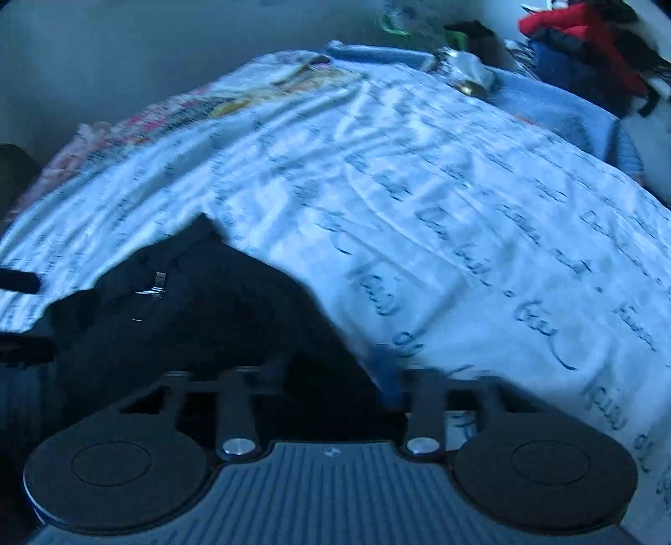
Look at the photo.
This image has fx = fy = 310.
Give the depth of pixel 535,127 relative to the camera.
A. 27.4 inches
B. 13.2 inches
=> B.
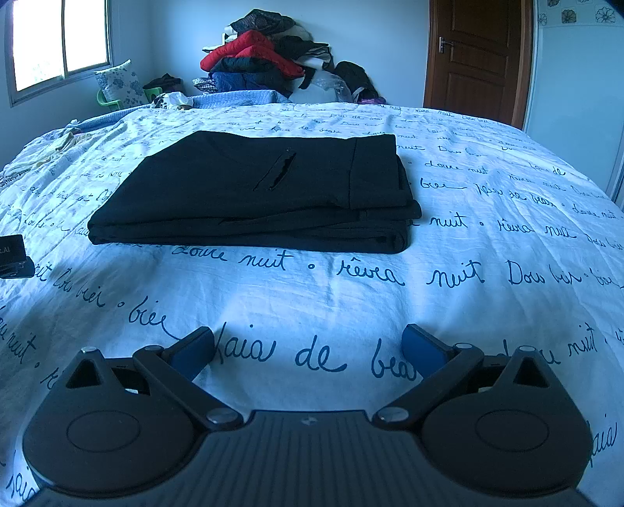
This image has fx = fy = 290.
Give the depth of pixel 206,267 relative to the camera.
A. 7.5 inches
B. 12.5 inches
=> A.
